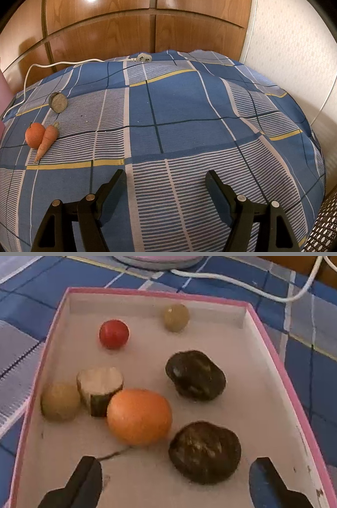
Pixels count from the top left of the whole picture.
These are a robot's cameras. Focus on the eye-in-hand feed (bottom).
depth of the tan fruit located at column 60, row 401 (centimetres) ... 19.7
the red fruit located at column 114, row 333 camera depth (centimetres) ... 25.7
the red fruit located at column 114, row 333 measured width (centimetres) ... 2.7
